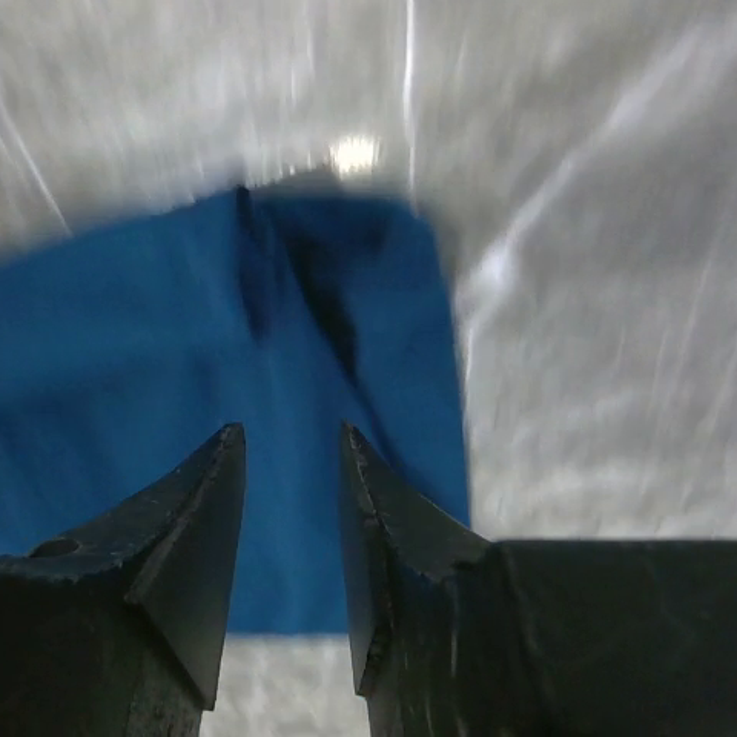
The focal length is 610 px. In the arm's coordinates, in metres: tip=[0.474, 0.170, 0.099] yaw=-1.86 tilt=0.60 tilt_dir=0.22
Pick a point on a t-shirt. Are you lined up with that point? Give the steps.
T-shirt: at (114, 384)
Going straight down, the gripper lands at: (351, 361)
Offset right in the image ≈ -0.093 m
Offset up in the image ≈ -0.018 m
Image right, in the arm's axes = (cos(yaw), sin(yaw)) = (cos(-1.86), sin(-1.86)) = (-0.285, -0.958)
Image up, in the arm's axes = (-sin(yaw), cos(yaw)) = (0.958, -0.285)
Move = offset right · image right + offset up · image up = -0.093 · (-0.285, -0.958) + (-0.018) · (0.958, -0.285) = (0.009, 0.094) m
Target = tip + move = (0.474, 0.170) + (0.009, 0.094) = (0.483, 0.264) m
Length of the move = √(0.009² + 0.094²) = 0.094 m
Lined up (within 0.02 m)? 0.094 ≥ 0.02, so no
